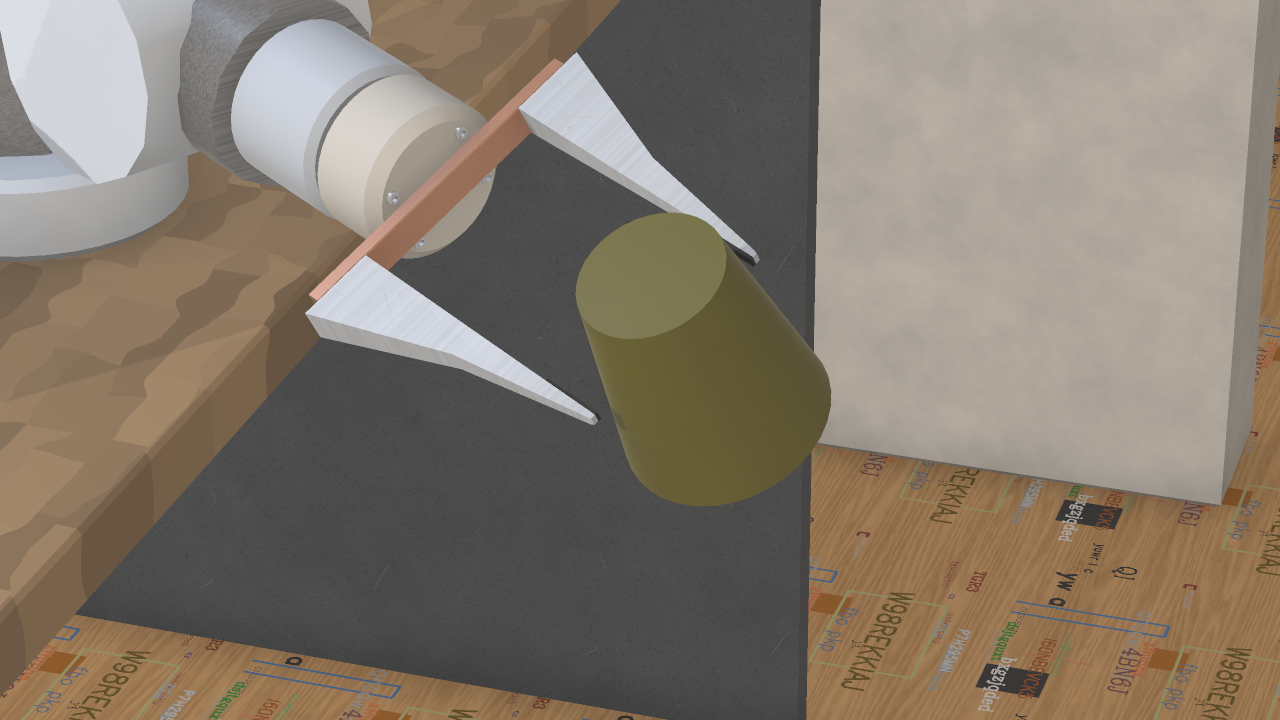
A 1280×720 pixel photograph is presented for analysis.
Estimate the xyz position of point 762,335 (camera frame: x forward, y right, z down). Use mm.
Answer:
(1260, 40, -8)

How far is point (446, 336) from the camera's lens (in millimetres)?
1314

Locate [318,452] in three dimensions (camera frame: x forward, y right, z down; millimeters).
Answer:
(2376, -197, 57)

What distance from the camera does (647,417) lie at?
1265 mm

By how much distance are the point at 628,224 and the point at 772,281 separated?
956 millimetres

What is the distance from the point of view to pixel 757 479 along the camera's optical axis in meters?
1.280

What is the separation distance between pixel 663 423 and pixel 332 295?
0.144m

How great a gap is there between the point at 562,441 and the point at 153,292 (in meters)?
0.833

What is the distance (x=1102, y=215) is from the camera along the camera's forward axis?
8.339ft

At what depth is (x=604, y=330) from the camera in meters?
1.244

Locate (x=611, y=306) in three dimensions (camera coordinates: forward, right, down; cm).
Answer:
(124.9, -0.9, -1.7)

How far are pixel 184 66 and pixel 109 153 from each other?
0.051m

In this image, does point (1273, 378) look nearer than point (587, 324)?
No

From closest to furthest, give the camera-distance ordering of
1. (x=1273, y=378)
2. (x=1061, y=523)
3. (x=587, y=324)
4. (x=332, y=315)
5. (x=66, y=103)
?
(x=587, y=324) < (x=332, y=315) < (x=66, y=103) < (x=1061, y=523) < (x=1273, y=378)

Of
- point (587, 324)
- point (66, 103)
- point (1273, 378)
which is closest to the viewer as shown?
point (587, 324)

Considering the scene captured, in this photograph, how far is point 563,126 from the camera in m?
1.354

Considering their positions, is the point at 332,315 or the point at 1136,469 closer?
the point at 332,315

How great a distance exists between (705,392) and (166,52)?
0.274m

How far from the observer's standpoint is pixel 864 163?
8.466 ft

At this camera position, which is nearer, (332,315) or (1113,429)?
(332,315)

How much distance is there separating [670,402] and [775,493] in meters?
1.033

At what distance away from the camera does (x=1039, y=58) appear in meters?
2.507

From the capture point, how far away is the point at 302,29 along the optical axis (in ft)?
4.587
